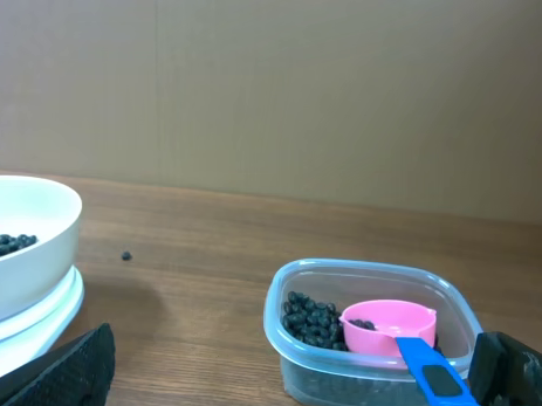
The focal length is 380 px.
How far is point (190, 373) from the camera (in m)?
0.305
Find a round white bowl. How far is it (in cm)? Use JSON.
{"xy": [13, 205], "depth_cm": 36.3}
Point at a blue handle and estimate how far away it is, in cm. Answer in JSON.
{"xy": [450, 398], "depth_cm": 19.5}
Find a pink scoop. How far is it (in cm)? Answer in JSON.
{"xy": [403, 320], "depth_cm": 32.8}
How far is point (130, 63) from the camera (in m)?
0.554
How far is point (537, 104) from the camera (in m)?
0.570
